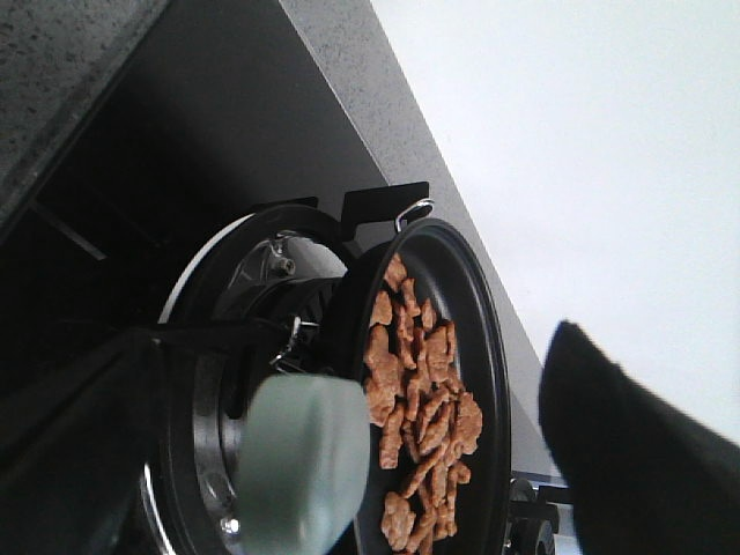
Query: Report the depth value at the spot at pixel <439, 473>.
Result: 24.3 cm
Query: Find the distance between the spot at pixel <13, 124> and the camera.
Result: 17.4 cm
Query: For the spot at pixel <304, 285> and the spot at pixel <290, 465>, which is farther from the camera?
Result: the spot at pixel <304, 285>
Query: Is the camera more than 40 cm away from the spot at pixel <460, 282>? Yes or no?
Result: no
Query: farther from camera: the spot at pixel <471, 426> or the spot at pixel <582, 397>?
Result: the spot at pixel <471, 426>
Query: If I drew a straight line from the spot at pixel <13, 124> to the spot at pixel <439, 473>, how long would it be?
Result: 20.4 cm
